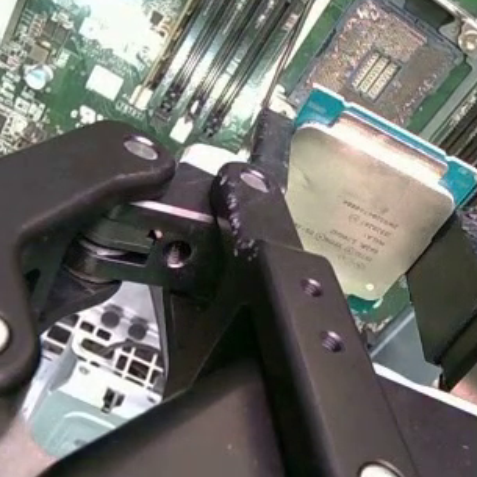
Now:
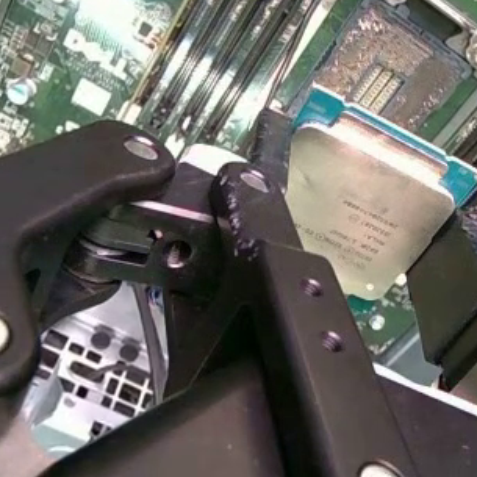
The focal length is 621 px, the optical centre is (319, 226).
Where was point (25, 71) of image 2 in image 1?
[43, 57]
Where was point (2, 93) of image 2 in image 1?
[20, 78]
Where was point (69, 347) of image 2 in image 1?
[80, 325]
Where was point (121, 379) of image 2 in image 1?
[130, 356]
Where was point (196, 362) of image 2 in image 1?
on the gripper
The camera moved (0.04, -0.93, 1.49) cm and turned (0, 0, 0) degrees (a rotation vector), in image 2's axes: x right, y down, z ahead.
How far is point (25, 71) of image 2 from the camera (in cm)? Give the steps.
Same point in image 1: (43, 57)
Lens distortion: small
Corrected for the turn = (43, 57) rotated by (0, 0, 0) degrees = (43, 57)
Shift in x = 43 - 25 = 18 px
Pixels from centre = 43 - 319 = -276 px
Depth = (focal length * move right - pixels from centre * move ahead) / shift = (621 * 0.04 - (-276) * 1.49) / 18 = (24.84 - (-411.24)) / 18 = 436.08 / 18 = 24.2 cm
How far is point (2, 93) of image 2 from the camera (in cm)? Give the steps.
Same point in image 1: (20, 78)
Lens distortion: small
Corrected for the turn = (20, 78) rotated by (0, 0, 0) degrees = (20, 78)
Shift in x = 20 - 2 = 18 px
Pixels from centre = 20 - 319 = -299 px
Depth = (focal length * move right - pixels from centre * move ahead) / shift = (621 * 0.04 - (-299) * 1.49) / 18 = (24.84 - (-445.51)) / 18 = 470.35 / 18 = 26.1 cm
